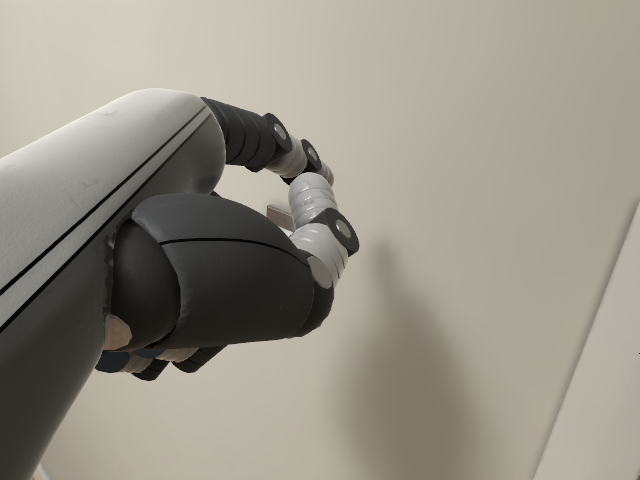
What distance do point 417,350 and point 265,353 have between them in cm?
20.5

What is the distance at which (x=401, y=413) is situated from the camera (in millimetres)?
405

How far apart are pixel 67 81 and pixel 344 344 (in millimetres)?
600

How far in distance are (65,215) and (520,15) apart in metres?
0.284

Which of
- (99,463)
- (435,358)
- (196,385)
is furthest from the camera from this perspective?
(99,463)

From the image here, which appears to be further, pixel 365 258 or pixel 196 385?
pixel 196 385

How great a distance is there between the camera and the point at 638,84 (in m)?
0.243

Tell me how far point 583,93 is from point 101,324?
0.279 meters

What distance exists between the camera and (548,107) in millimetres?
274

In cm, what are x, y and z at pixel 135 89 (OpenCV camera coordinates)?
(-23.5, -19.2, 57.4)

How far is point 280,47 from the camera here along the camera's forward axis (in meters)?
0.402

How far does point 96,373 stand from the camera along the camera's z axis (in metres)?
0.907

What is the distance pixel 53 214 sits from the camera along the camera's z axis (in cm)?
8.6

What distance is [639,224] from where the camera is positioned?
9.66 inches

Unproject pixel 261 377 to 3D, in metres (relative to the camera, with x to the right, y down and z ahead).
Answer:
(-0.069, 0.163, 0.535)

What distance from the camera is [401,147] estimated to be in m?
0.345

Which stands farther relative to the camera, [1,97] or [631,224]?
[1,97]

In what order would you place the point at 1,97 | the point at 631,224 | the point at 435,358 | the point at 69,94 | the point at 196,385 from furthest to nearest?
the point at 1,97 > the point at 69,94 > the point at 196,385 > the point at 435,358 > the point at 631,224

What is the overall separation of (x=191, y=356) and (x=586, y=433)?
258mm

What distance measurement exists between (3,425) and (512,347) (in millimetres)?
318

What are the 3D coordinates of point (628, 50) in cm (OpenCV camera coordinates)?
(16.6, -10.2, 24.3)

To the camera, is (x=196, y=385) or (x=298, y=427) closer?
(x=298, y=427)

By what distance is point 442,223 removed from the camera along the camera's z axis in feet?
1.106
